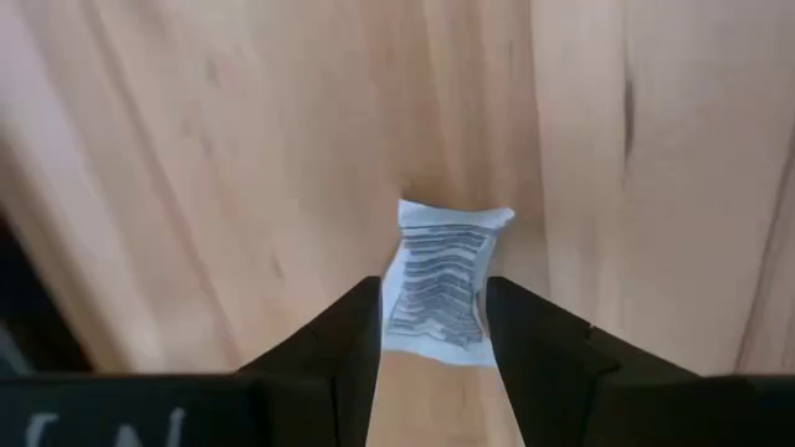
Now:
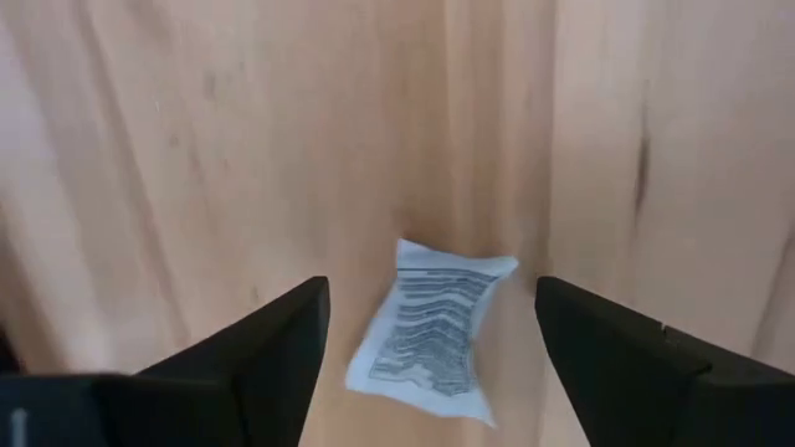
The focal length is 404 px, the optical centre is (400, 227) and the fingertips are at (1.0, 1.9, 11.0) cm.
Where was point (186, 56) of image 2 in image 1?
[188, 47]
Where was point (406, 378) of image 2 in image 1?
[422, 332]
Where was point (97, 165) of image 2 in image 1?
[124, 162]
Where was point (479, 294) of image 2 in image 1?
[480, 246]
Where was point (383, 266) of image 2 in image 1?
[387, 225]
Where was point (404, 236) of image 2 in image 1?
[404, 196]
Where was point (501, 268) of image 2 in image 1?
[498, 220]
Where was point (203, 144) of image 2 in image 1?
[212, 129]
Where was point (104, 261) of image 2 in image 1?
[146, 258]
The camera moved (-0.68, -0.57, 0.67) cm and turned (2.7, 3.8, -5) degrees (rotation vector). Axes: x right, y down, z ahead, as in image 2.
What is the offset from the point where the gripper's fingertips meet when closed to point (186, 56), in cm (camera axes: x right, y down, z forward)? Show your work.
In image 1: (188, 47)
Lens distortion: small
Without the rotation = (188, 47) rotated by (-2.7, -3.8, 5) degrees = (174, 44)
Parallax in x = 174 − 186 = -12 px
Pixels from centre = 174 − 400 = -226 px
Depth = (focal length × move right − pixels from centre × move ahead) / parallax = (404 × (-0.68) − (-226) × 0.67) / (-12) = (-274.72 − (-151.42)) / (-12) = -123.3 / (-12) = 10.3 cm
Right of the camera = (x − centre x) × depth / focal length = (186 − 400) × 10.3 / 404 = -5.5 cm
Down from the camera = (y − centre y) × depth / focal length = (56 − 227) × 10.3 / 404 = -4.4 cm
From the fingertips = (right, down, depth) − fingertips = (-5.5, -4.4, 10.3) − (1.0, 1.9, 11.0) = (-6.5, -6.3, -0.7) cm
Would the fingertips close on that exact spot? no
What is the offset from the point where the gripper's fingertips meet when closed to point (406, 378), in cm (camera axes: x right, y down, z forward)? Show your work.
In image 1: (422, 332)
Lens distortion: small
Without the rotation = (422, 332) rotated by (-2.7, -3.8, 5) degrees = (385, 353)
Parallax in y = 353 − 378 = -25 px
Pixels from centre = 353 − 227 = 126 px
Depth = (focal length × move down − pixels from centre × move ahead) / parallax = (404 × (-0.57) − 126 × 0.67) / (-25) = (-230.28 − 84.42) / (-25) = -314.7 / (-25) = 12.6 cm
Right of the camera = (x − centre x) × depth / focal length = (406 − 400) × 12.6 / 404 = 0.2 cm
Down from the camera = (y − centre y) × depth / focal length = (378 − 227) × 12.6 / 404 = 4.7 cm
From the fingertips = (right, down, depth) − fingertips = (0.2, 4.7, 12.6) − (1.0, 1.9, 11.0) = (-0.8, 2.8, 1.6) cm
Would the fingertips close on that exact spot? no
